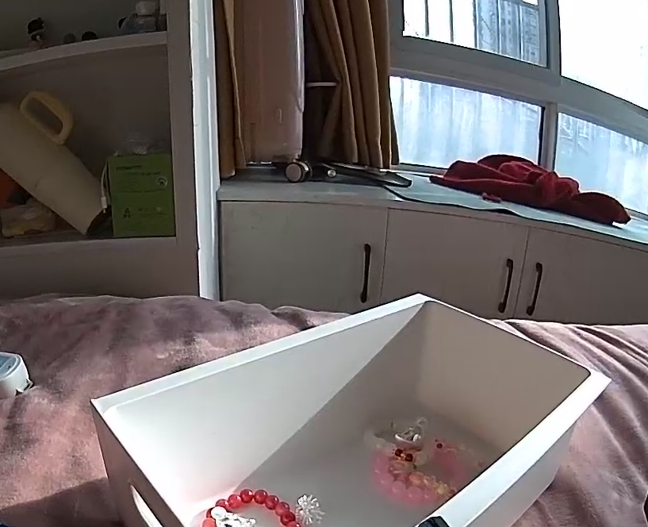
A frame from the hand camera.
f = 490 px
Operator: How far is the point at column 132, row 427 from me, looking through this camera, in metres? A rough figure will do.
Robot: The point at column 132, row 427 sits about 0.24 metres away.
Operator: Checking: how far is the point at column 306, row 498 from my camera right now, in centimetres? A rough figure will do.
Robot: The depth is 31 centimetres.
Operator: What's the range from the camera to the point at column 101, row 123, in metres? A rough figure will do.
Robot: It's roughly 0.68 metres from the lens.
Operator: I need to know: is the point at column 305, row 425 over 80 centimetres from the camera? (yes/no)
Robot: no
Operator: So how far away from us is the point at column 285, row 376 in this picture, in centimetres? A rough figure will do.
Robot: The depth is 32 centimetres.
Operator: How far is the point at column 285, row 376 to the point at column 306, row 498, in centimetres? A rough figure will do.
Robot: I get 9 centimetres.
